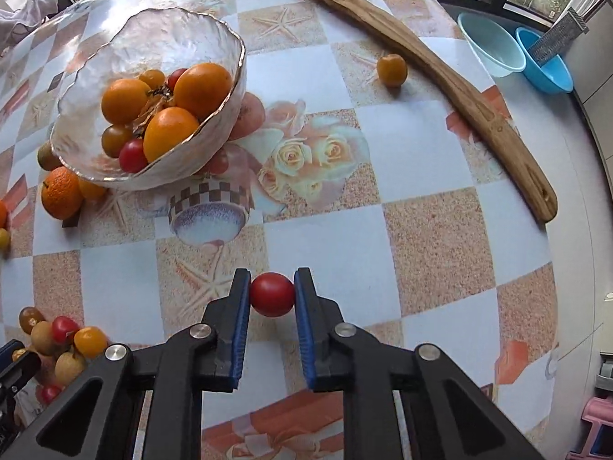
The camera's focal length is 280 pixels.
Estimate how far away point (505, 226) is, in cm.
13.0
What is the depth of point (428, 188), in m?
0.14
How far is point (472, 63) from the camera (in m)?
0.16
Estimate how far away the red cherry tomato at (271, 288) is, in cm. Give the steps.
Physical size ≈ 2.0 cm
Edge pixels: (271, 272), (271, 317)
Size in the image = 317 - 272 = 45 px
Depth = focal length × physical size / size in the image = 280 × 2.0 / 45 = 12.4 cm
